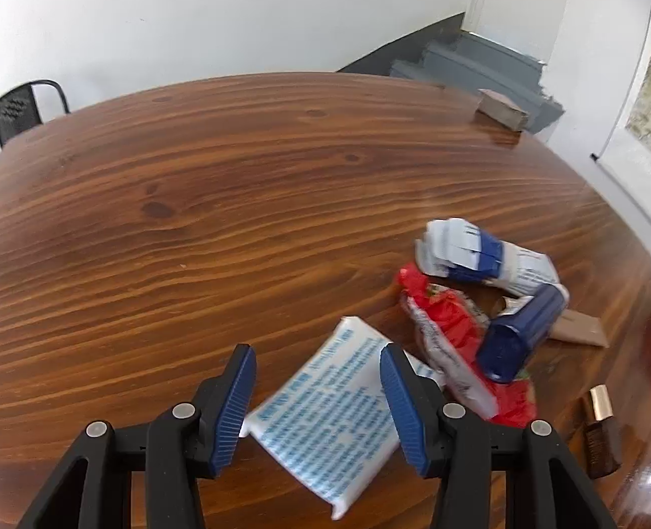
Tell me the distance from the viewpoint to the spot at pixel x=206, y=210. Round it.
20 cm
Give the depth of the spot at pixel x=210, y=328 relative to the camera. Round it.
14 cm
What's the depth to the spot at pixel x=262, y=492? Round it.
10 cm
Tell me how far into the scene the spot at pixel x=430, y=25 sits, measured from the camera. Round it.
141 cm
